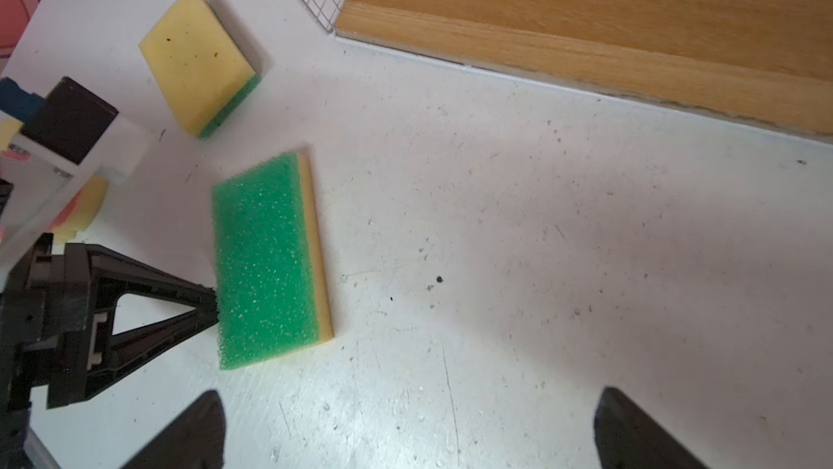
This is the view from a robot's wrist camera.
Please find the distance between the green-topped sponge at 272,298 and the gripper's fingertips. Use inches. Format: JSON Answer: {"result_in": 6.9}
